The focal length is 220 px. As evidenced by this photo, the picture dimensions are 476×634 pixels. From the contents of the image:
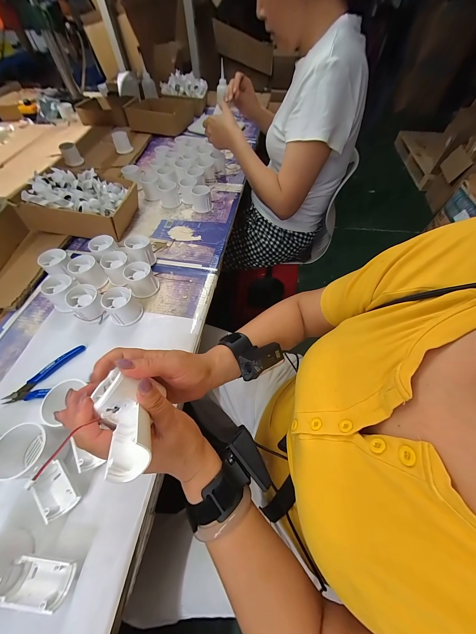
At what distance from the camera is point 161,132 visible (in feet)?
3.020

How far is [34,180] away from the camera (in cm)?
50.7

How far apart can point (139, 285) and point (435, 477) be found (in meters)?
0.456

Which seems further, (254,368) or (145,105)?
(145,105)

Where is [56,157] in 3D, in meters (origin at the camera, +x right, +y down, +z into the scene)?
(-0.623, -0.548, 0.753)

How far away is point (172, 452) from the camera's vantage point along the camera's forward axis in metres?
0.216

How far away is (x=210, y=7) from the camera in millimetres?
1286

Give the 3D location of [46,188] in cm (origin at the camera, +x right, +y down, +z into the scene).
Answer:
(-44.0, -29.5, 50.4)

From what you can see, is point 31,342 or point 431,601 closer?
point 431,601

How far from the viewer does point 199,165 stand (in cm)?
67.2

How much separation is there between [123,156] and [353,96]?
0.774 meters

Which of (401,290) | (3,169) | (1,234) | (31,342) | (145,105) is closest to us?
(401,290)

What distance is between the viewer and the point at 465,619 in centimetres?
11.3

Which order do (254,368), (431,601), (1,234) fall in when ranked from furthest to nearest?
(1,234) → (254,368) → (431,601)

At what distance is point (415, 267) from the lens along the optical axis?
0.210 meters

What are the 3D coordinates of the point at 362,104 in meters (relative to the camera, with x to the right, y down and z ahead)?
(0.285, -0.486, 0.501)

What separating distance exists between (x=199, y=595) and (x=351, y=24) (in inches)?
44.46

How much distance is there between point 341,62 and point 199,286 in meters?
0.529

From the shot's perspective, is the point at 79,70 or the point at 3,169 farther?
the point at 79,70

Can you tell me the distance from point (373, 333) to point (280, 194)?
49.8 centimetres

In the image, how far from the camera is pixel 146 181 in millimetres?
644

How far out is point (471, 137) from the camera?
1601 mm
